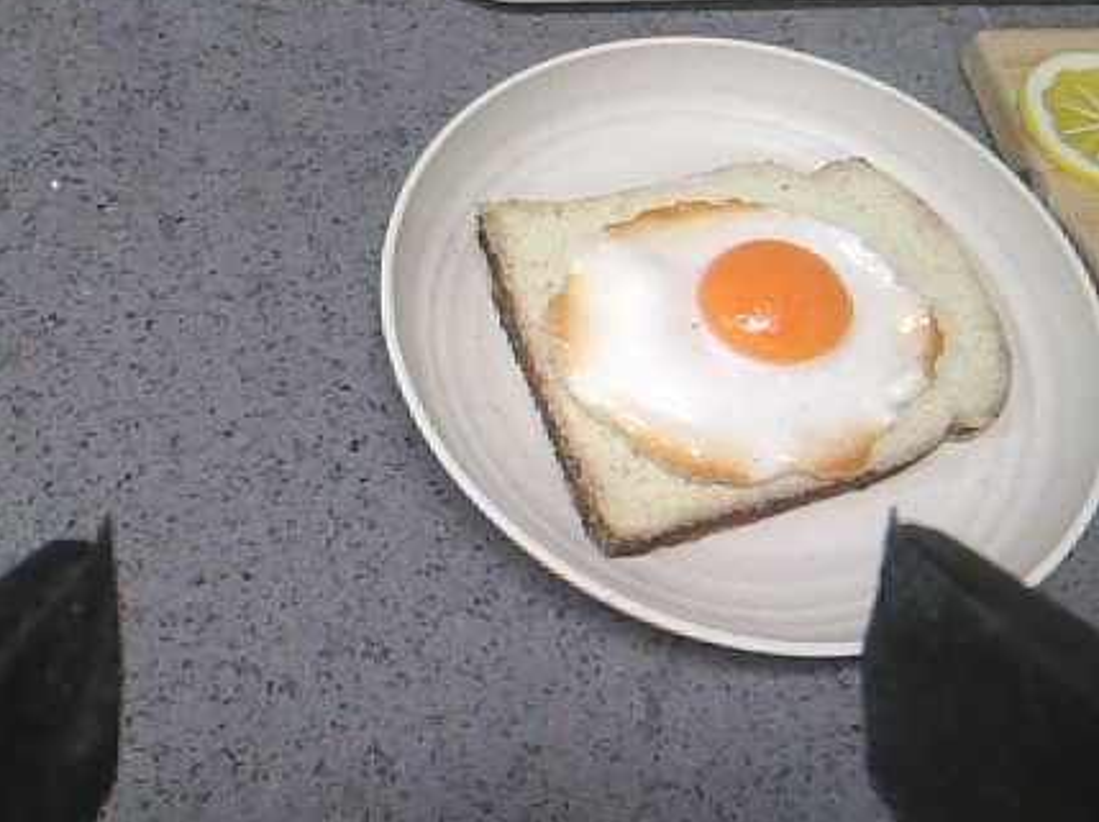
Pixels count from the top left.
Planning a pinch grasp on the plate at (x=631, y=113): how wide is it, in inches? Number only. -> 7.7
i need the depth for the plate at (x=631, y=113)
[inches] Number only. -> 15.6
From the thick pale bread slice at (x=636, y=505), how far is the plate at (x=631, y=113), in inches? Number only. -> 5.5
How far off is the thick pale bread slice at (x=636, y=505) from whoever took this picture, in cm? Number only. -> 31.0
